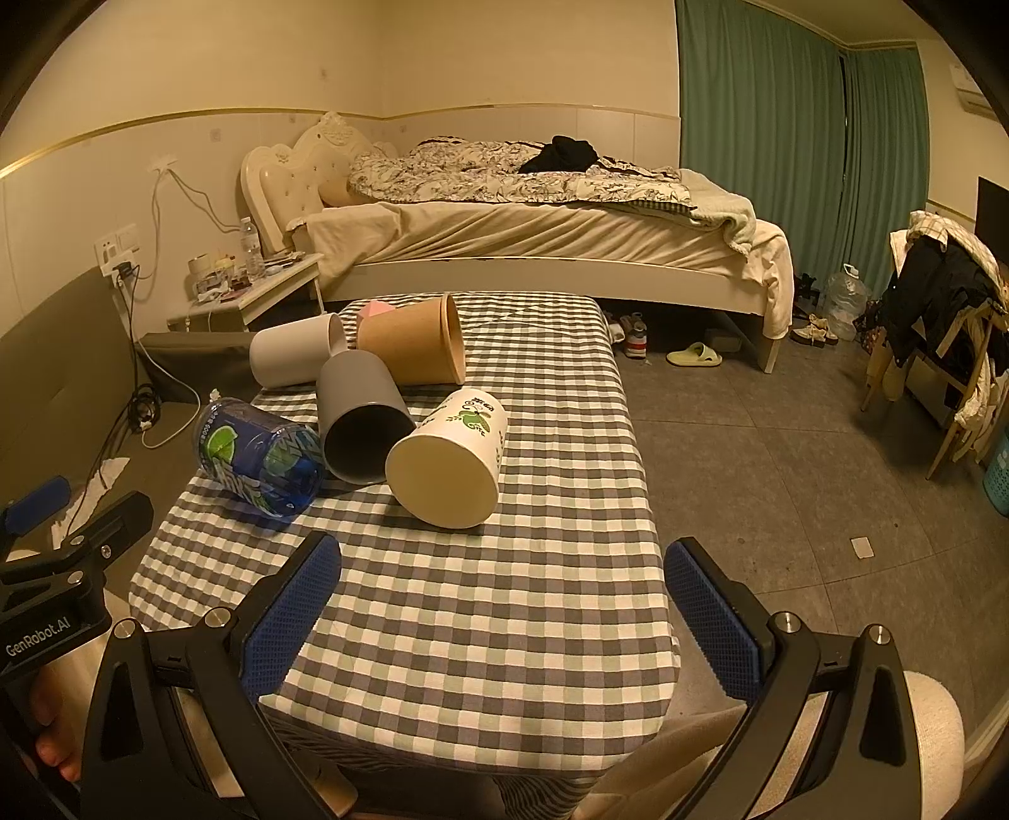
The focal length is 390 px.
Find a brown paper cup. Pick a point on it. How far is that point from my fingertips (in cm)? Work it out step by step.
Where the fingertips would meet: pixel (507, 530), depth: about 12.9 cm
Brown paper cup: pixel (418, 340), depth: about 32.6 cm
Ahead = object depth - fingertip depth = 32.6 - 12.9 = 19.7 cm
Right of the fingertips: about -7.5 cm
Down from the fingertips: about -10.8 cm
Straight-line distance = sqrt(ahead^2 + right^2 + down^2) = sqrt(19.7^2 + (-7.5)^2 + (-10.8)^2) = 23.7 cm
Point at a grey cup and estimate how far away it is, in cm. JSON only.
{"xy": [362, 408], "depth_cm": 24.0}
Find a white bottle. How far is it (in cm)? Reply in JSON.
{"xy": [250, 237], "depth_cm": 90.2}
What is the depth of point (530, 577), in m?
0.215
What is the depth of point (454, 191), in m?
1.261
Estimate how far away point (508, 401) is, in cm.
35.4
